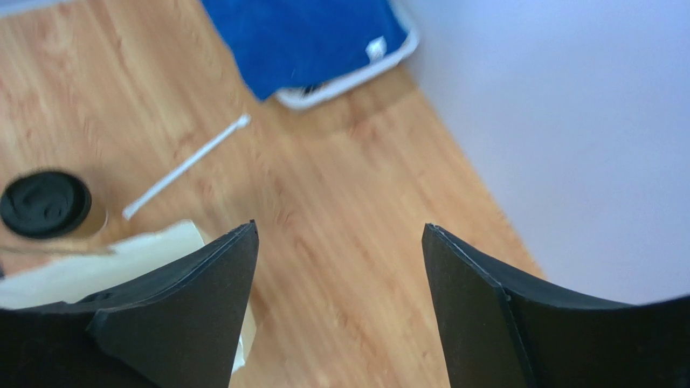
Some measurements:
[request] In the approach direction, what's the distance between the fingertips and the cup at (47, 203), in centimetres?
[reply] ~16.0 centimetres.
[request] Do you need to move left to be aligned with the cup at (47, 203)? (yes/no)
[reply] Yes.
